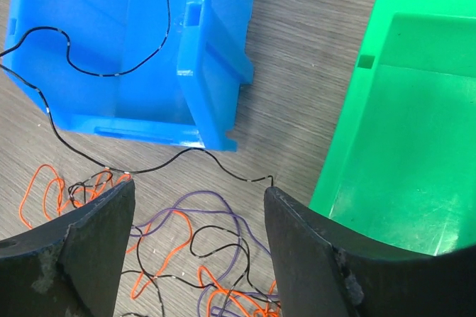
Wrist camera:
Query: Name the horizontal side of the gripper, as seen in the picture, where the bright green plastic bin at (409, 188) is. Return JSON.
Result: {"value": "right"}
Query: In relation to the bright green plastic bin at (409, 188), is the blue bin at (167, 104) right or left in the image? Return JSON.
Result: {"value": "left"}
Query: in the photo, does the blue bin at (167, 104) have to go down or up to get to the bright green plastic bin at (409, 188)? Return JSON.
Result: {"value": "down"}
